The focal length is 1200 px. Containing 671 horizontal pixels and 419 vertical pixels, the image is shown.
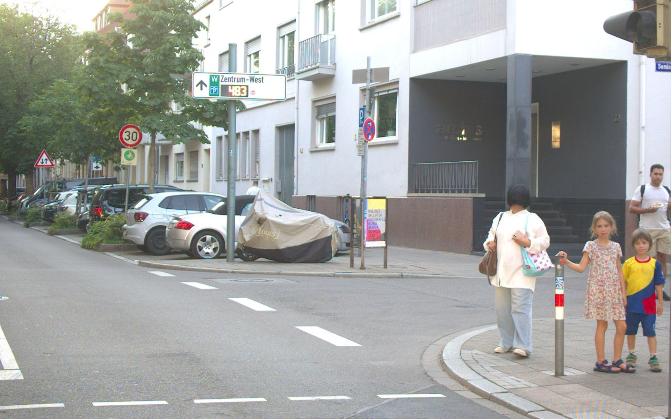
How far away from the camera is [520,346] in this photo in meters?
10.6

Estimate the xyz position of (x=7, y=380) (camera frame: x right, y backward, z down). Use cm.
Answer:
(-246, -903, 131)

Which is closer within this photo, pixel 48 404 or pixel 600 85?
pixel 48 404

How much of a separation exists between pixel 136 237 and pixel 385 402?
19472 millimetres

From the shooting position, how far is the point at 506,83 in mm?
28821

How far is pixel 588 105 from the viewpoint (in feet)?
84.3

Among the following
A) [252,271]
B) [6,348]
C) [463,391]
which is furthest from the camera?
[252,271]

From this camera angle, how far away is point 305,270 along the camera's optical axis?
830 inches

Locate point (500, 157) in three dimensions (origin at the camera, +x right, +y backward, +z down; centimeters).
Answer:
(402, -2882, -114)

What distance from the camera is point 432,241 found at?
89.9 ft

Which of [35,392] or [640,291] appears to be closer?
[35,392]

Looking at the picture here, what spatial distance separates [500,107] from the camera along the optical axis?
28807 millimetres

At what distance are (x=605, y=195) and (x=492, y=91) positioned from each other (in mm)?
4870

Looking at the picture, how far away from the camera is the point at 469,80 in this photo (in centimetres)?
2846

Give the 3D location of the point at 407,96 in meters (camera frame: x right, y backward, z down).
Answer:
(1.83, -29.42, -2.66)

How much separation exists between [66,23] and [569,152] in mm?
40594

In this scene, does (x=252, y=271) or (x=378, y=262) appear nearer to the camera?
(x=252, y=271)

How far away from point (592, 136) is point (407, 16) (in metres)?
5.91

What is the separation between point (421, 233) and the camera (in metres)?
28.1

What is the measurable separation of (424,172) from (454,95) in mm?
1964

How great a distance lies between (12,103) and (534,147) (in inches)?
1754

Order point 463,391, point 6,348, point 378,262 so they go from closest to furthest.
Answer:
point 463,391
point 6,348
point 378,262

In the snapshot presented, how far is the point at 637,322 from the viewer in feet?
31.6
